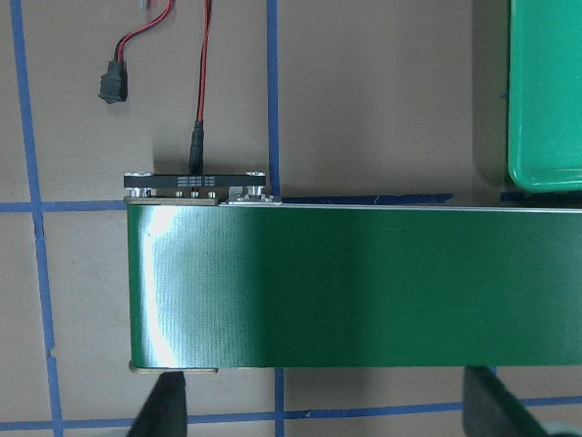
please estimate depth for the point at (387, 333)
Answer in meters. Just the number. 0.418
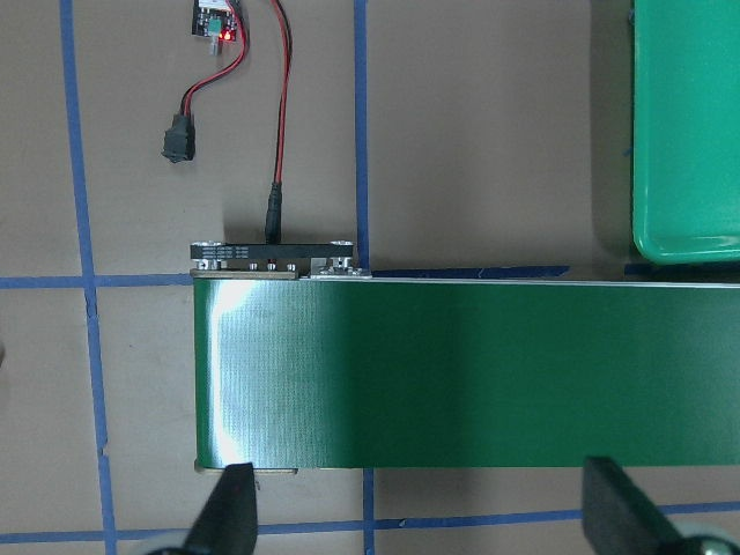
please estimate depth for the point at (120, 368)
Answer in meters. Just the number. 0.476
